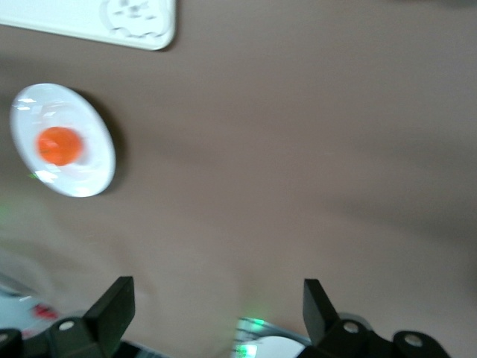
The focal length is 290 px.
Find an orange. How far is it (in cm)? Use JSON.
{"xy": [59, 146], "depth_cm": 52.2}
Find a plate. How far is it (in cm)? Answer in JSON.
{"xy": [91, 173], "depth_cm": 58.1}
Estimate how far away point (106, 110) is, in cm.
53.1
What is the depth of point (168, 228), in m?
0.600
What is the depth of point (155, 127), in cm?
51.6
